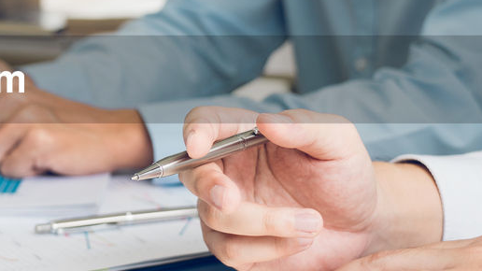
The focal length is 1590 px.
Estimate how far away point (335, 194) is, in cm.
95.7
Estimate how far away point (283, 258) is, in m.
0.957
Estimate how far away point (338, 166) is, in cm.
94.6
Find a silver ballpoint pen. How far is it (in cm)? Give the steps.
Location: (116, 219)
Endpoints: (33, 229), (198, 211)
Size in pixels = √((198 − 33)² + (229 − 211)²) = 166 px
Physical size ≈ 11.6 cm
Depth = focal length × physical size ÷ size in pixels = 1590 × 11.6 ÷ 166 = 111.1 cm
